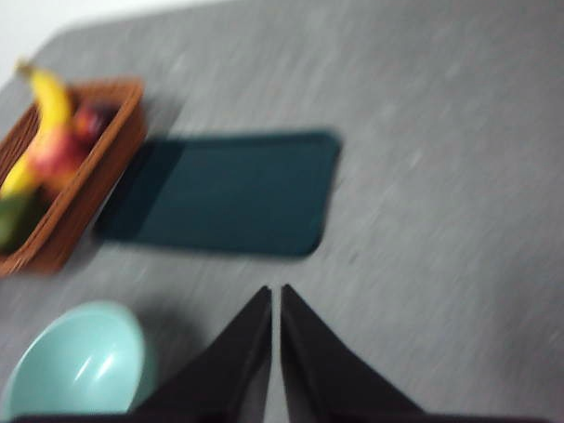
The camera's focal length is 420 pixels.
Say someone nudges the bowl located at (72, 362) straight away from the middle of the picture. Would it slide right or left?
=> Left
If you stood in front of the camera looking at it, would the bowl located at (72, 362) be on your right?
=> Yes
